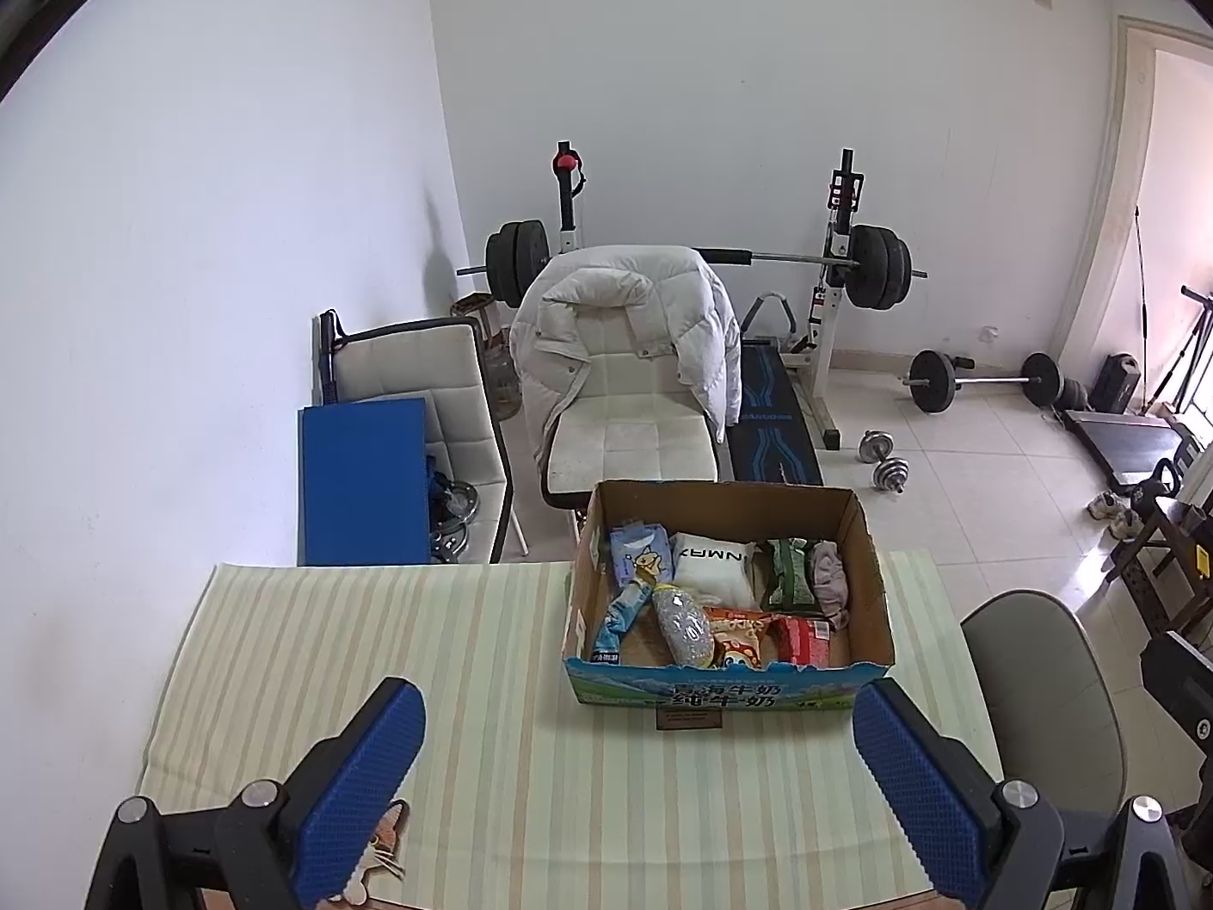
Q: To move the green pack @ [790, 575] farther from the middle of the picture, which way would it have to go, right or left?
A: right
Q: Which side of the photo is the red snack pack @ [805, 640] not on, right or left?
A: left
